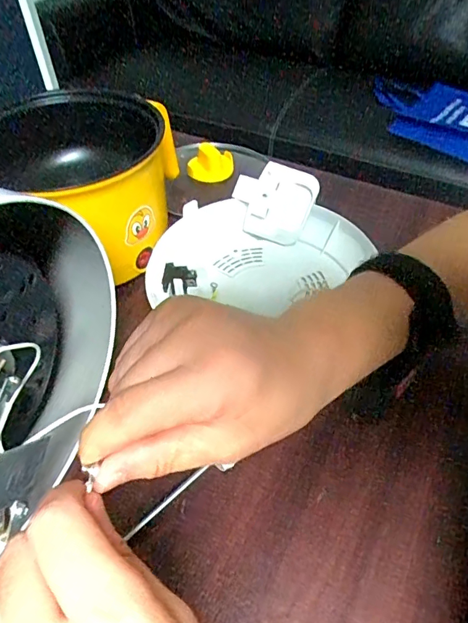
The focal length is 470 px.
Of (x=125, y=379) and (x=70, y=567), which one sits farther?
(x=125, y=379)

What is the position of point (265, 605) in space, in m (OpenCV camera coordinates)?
(0.019, 0.176, 0.283)

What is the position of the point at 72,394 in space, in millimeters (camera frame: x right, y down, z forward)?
(-118, 61, 345)

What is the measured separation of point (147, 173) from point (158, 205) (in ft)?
0.16

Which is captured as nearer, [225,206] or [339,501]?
[339,501]

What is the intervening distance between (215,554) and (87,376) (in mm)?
152

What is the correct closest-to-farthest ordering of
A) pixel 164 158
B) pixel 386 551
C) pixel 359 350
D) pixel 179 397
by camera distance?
pixel 179 397
pixel 359 350
pixel 386 551
pixel 164 158

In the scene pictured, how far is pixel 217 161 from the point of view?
0.57m

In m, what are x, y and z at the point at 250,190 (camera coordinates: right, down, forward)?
(0.018, -0.125, 0.489)

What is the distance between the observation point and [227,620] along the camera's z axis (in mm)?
277

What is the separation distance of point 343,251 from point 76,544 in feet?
1.27

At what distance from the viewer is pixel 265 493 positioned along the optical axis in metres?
0.32

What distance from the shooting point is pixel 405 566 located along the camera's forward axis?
11.48 inches

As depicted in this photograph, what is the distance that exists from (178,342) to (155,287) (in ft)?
0.79

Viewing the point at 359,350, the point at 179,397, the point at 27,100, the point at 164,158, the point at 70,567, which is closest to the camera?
the point at 70,567

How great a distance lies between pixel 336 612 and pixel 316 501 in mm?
63

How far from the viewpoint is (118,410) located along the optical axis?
6.88 inches

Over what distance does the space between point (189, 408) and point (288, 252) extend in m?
0.33

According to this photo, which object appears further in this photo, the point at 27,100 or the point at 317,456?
the point at 27,100

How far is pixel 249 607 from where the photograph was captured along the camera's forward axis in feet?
0.92

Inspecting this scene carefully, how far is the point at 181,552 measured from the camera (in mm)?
299

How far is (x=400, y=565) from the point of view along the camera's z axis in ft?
0.96

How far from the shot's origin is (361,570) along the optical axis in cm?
29.3
